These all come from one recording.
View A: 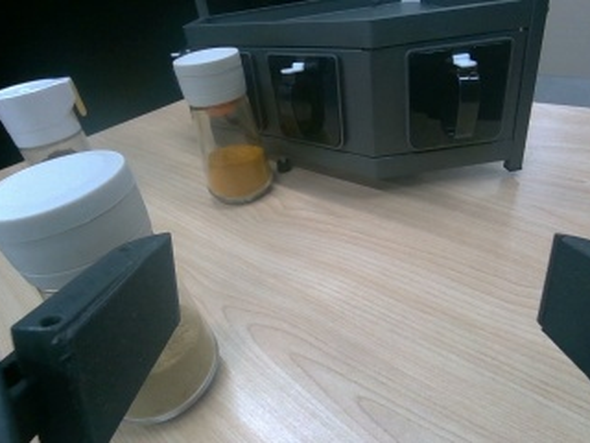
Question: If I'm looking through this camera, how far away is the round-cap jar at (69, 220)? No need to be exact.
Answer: ~146 mm

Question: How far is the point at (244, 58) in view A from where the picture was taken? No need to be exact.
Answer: ~391 mm

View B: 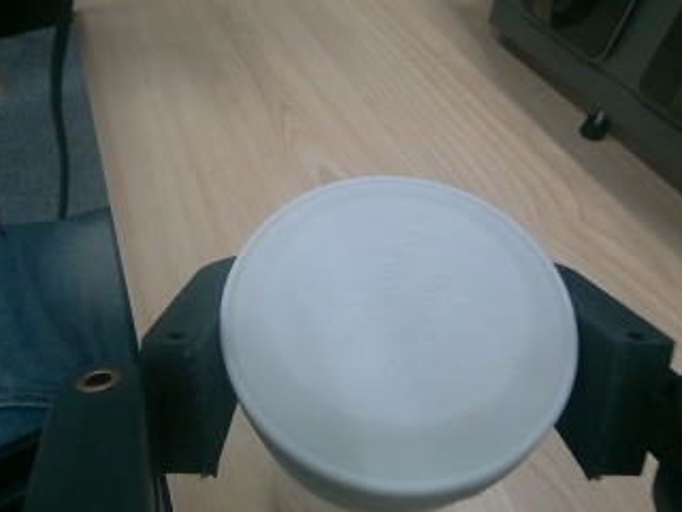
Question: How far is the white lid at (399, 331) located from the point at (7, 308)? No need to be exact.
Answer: ~354 mm

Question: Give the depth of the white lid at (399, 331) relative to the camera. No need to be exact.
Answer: ~83 mm

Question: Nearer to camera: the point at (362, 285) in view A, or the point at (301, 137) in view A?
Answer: the point at (362, 285) in view A

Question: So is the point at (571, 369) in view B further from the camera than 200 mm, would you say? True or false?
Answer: false

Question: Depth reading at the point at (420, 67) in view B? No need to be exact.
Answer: ~416 mm

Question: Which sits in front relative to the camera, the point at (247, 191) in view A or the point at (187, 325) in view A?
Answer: the point at (187, 325) in view A

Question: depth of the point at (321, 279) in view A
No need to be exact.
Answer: ~280 mm

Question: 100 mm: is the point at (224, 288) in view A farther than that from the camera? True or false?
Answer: true

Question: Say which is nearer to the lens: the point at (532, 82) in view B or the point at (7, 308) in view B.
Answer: the point at (7, 308) in view B

